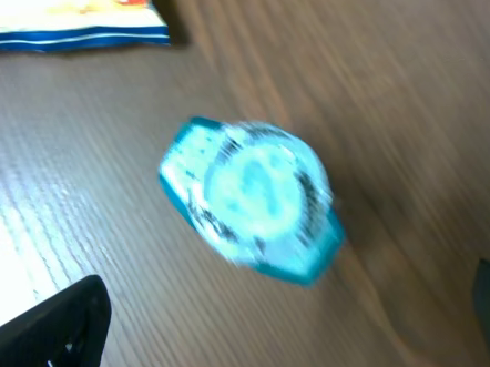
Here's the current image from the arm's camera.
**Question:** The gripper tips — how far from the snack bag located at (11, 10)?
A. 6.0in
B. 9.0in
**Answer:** B

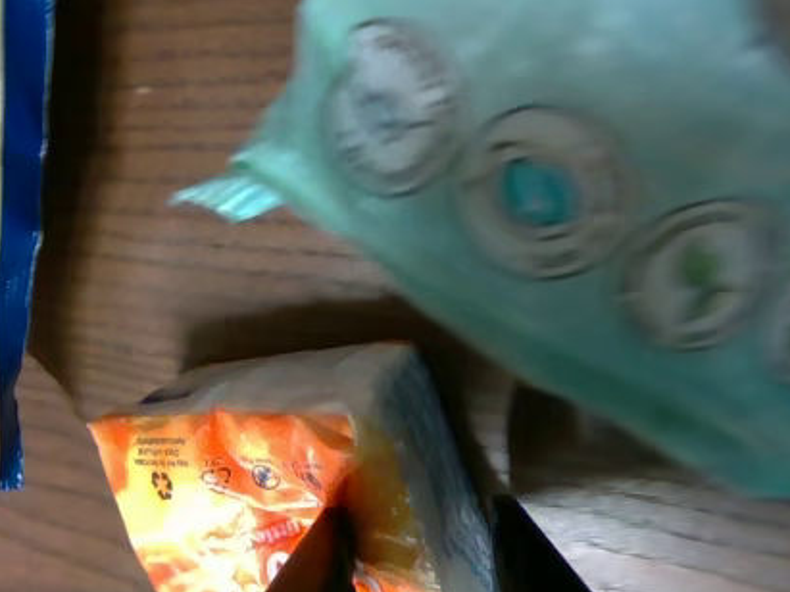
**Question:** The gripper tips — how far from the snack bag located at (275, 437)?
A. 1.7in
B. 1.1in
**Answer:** B

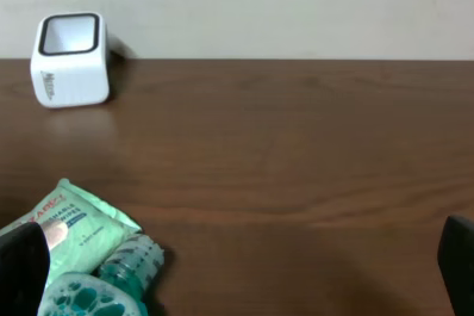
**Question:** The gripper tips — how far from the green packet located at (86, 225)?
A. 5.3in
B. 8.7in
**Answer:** B

